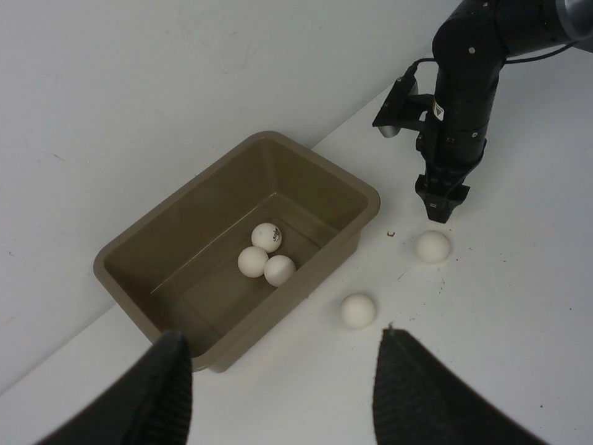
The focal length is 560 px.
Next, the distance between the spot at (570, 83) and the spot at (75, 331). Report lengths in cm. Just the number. 78.1
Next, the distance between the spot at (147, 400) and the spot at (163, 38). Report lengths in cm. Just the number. 57.4
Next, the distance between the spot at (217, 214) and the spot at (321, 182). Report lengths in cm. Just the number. 15.1
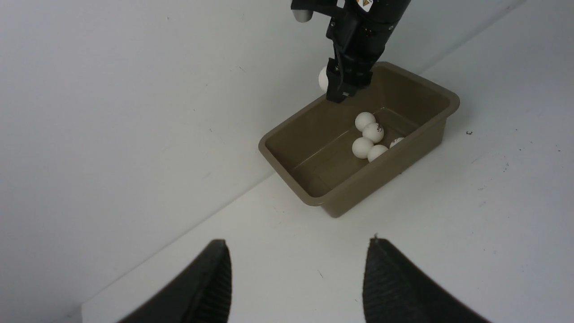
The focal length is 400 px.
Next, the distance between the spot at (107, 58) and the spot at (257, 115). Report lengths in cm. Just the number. 26.6
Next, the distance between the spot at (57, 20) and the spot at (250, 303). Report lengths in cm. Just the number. 47.9
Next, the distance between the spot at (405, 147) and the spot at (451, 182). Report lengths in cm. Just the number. 9.5
